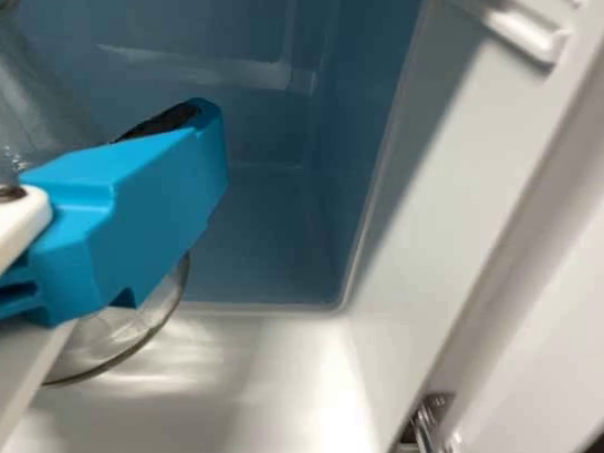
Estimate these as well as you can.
Depth check: is the spot at pixel (199, 90) in front of the white floor seen at (281, 390) from the camera's point of view?
(a) No (b) Yes
(a)
Not the pixel distance, the real one: how far is the spot at pixel (519, 286) from the white floor seen at (281, 390)?
(a) 4.6 inches (b) 10.3 inches (c) 6.9 inches (d) 15.4 inches
(a)
Between the spot at pixel (120, 369) and the spot at pixel (324, 175), which is further from where the shot was taken?
(a) the spot at pixel (120, 369) (b) the spot at pixel (324, 175)
(b)
